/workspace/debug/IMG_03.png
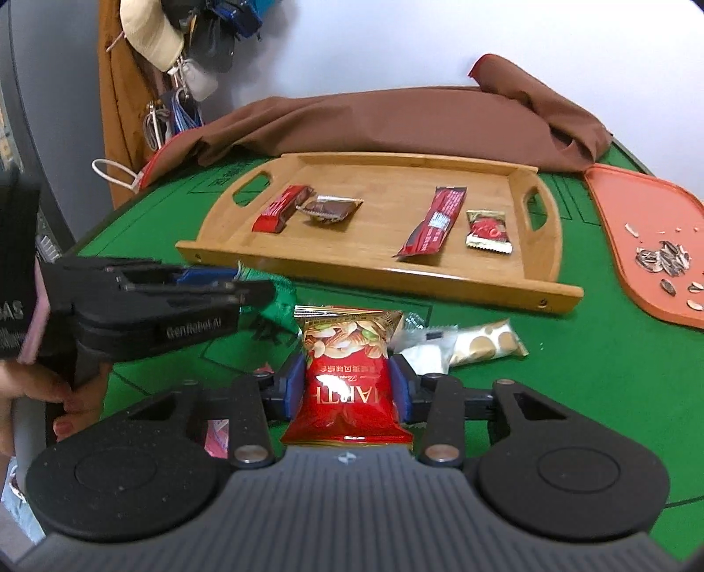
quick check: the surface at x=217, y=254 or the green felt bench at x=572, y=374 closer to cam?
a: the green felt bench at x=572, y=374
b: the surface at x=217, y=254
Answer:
a: the green felt bench at x=572, y=374
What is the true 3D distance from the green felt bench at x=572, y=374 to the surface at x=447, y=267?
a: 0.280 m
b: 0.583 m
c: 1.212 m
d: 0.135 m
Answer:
d: 0.135 m
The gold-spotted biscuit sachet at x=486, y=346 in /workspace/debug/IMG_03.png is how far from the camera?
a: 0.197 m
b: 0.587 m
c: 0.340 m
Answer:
a: 0.197 m
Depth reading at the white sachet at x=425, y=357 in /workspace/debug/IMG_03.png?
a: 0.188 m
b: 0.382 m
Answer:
a: 0.188 m
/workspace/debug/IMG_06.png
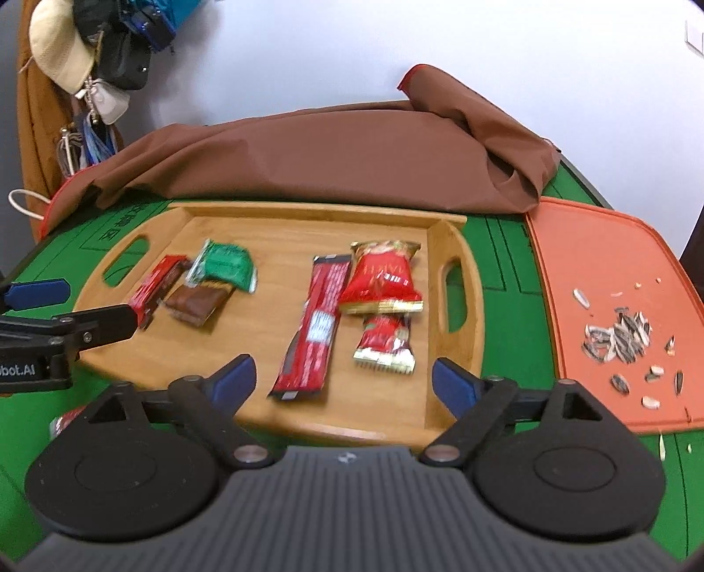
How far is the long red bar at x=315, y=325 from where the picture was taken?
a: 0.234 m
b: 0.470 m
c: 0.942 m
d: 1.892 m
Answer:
a: 0.234 m
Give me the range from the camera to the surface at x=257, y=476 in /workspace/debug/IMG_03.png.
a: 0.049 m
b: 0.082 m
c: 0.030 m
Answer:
a: 0.049 m
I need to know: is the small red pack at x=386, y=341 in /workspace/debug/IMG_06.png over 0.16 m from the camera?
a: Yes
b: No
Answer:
a: Yes
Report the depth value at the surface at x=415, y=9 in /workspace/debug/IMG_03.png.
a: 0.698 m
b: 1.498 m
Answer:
a: 0.698 m
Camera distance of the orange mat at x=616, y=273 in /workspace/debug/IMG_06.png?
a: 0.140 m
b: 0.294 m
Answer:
b: 0.294 m
